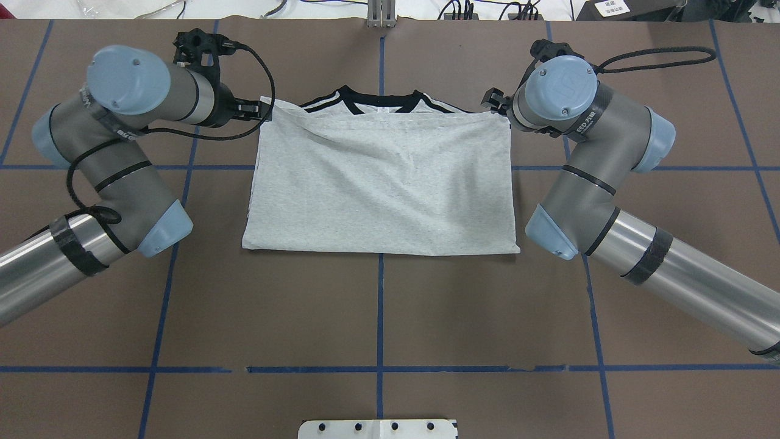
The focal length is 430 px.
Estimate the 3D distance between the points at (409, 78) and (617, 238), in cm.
61.6
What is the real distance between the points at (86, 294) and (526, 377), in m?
0.82
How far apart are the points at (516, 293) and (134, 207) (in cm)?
64.2
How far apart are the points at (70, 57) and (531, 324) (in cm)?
117.3
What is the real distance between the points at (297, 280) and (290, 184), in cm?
19.7
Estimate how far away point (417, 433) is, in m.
0.71
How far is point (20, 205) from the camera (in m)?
0.86
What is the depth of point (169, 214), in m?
0.56
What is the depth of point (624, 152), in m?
0.53
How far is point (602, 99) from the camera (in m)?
0.53
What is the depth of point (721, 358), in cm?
77.0
